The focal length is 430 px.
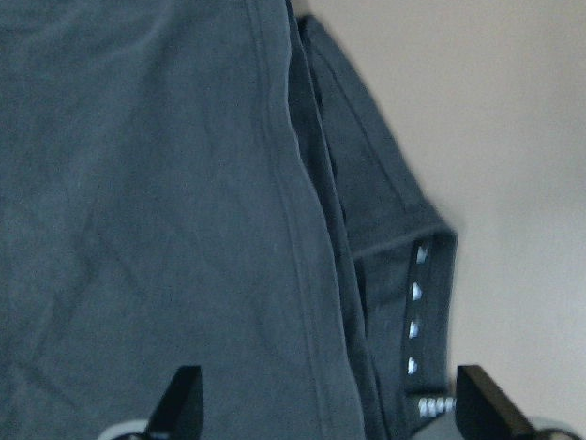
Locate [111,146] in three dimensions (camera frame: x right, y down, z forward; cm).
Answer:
(-10.3, -4.2, 24.7)

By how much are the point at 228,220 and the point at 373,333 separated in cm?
10.2

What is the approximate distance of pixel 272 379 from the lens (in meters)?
0.229

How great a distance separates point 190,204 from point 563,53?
0.231 meters

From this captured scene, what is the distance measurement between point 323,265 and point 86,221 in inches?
5.26

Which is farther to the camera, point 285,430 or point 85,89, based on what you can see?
point 85,89

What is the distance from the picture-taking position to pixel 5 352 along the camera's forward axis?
0.230 metres

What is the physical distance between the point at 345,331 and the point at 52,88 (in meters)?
0.225

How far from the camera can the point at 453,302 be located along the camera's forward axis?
0.236 m

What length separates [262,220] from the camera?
242 millimetres

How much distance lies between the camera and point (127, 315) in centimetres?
23.5

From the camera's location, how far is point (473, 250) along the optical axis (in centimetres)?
23.8

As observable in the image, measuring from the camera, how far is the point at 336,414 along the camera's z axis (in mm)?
226

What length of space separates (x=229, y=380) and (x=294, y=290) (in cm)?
5.8

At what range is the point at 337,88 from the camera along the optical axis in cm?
25.4

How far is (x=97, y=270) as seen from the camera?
24.0 centimetres

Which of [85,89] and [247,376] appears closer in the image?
[247,376]

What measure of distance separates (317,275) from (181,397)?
0.402 feet

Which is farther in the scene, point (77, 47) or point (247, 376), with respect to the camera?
point (77, 47)

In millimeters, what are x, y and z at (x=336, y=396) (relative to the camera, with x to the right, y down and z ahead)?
(22, 92, 226)

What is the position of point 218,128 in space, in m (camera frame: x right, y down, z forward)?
(-0.043, -0.053, 0.254)
